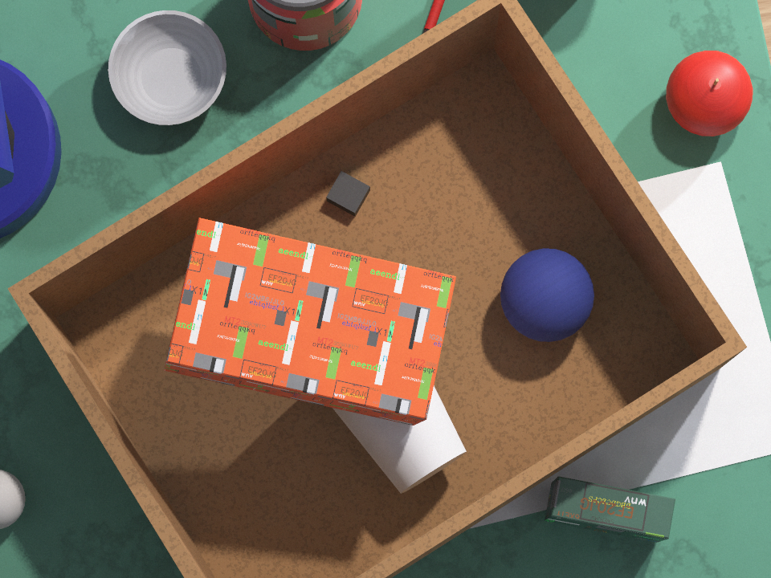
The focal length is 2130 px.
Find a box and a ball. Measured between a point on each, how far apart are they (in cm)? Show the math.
Box: pixel (609, 510), depth ≈ 146.5 cm
Ball: pixel (547, 295), depth ≈ 148.9 cm
Gap in the image plane ≈ 15.4 cm
Depth gap = 148.9 − 146.5 = 2.4 cm
Total distance = √(gap in the image plane² + depth gap²) = √(15.4² + 2.4²) = 15.6 cm
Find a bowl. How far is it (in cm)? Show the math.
Pixel: (167, 67)
Edges: (108, 67), (226, 67)
Apparent span = 226 − 108 = 118 px
True span ≈ 8.6 cm
Distance = focal length × true span ÷ apparent span = 2130 × 8.6 ÷ 118 = 155.2 cm
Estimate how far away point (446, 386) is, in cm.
154.6
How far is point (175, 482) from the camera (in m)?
1.536
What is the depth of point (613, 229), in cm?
156.3
